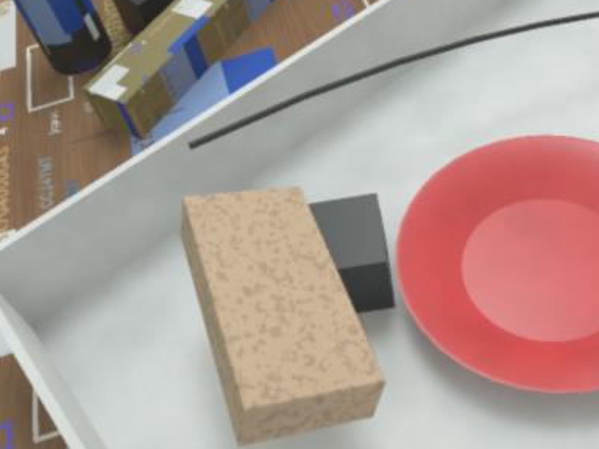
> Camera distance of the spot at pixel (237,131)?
about 20.4 inches
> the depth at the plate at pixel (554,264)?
about 18.1 inches
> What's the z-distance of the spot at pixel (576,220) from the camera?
about 18.7 inches
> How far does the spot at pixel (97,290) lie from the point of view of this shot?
about 20.6 inches
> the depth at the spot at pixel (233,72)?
about 24.8 inches
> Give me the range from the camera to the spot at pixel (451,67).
about 22.9 inches
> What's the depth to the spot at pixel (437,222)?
about 19.0 inches
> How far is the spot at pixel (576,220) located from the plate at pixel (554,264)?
about 1.4 inches
